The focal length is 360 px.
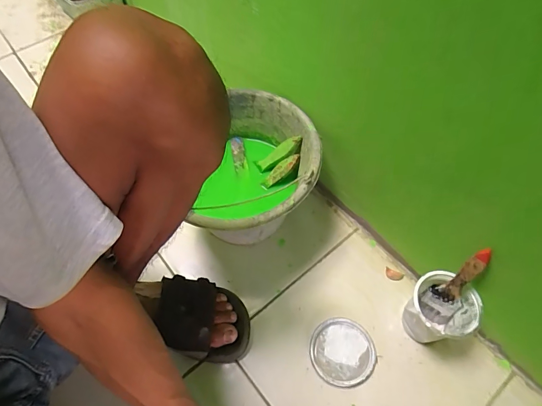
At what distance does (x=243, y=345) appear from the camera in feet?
1.78

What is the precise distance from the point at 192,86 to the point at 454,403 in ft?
1.80

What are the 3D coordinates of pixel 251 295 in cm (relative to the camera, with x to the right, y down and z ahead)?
(-3.3, 15.3, 59.4)

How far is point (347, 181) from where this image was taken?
61.8cm

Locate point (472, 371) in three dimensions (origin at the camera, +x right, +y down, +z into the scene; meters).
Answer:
(0.296, 0.248, 0.531)

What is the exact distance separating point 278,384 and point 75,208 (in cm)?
40.4

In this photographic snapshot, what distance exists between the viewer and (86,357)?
0.31 metres

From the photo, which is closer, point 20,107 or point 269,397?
point 20,107

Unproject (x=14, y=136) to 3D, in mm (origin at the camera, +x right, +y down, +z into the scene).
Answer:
(-166, -43, 234)

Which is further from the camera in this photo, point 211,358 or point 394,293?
point 394,293

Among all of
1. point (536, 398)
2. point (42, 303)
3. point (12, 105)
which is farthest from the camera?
point (536, 398)

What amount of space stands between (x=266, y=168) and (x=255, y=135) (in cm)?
7.8

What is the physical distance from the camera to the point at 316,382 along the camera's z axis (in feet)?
1.73

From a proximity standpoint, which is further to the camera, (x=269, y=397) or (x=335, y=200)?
(x=335, y=200)

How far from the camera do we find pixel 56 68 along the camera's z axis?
0.22 metres

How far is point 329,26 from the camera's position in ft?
1.51

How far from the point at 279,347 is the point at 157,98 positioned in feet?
1.48

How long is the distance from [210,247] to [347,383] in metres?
0.31

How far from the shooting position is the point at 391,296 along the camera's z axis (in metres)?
0.58

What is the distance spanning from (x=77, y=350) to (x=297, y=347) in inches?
13.06

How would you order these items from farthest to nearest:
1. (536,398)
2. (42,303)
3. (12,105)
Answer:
(536,398) → (42,303) → (12,105)

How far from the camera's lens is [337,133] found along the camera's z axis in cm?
57.2

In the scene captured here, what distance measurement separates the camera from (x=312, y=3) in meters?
0.43
